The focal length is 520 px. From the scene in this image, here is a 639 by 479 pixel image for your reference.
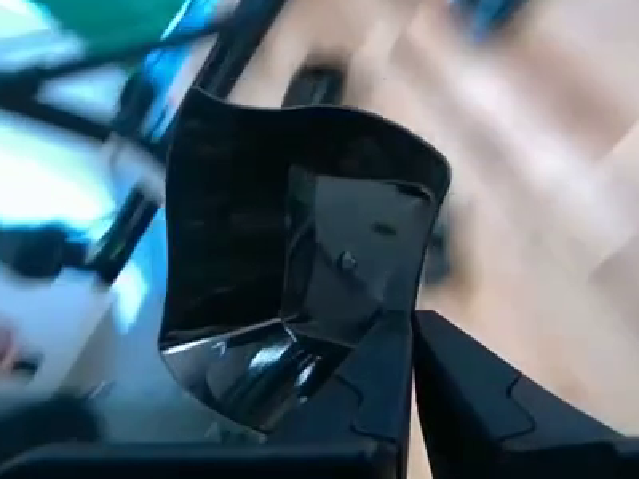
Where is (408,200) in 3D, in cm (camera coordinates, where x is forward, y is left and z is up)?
(13.7, -2.4, 1.0)

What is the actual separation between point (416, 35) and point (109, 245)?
0.61m

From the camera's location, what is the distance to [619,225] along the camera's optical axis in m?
0.28

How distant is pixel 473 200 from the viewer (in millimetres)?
359

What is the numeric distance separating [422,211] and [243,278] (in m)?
0.06

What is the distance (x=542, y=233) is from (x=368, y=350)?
0.27 meters

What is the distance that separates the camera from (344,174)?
144 mm

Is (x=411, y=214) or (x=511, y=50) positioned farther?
(x=511, y=50)

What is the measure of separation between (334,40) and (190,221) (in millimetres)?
428

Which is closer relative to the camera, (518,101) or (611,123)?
(611,123)

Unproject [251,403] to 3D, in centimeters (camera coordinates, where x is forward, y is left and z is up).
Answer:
(14.9, 1.9, -4.6)

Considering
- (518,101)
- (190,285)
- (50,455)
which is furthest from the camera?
(518,101)

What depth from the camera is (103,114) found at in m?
0.67

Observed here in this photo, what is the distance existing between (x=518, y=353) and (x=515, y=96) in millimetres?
175

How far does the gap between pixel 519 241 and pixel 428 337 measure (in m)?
0.26

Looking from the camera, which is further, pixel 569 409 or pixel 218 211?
pixel 218 211

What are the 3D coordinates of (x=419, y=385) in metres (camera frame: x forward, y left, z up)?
(0.092, -0.018, -0.026)

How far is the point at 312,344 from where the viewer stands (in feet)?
0.48

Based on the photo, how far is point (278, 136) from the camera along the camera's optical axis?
149mm

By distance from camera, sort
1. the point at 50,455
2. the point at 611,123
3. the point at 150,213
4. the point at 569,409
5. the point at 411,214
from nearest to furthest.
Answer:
the point at 50,455 < the point at 569,409 < the point at 411,214 < the point at 611,123 < the point at 150,213

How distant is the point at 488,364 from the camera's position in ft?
0.25

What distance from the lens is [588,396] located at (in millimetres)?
272

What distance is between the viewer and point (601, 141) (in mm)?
295
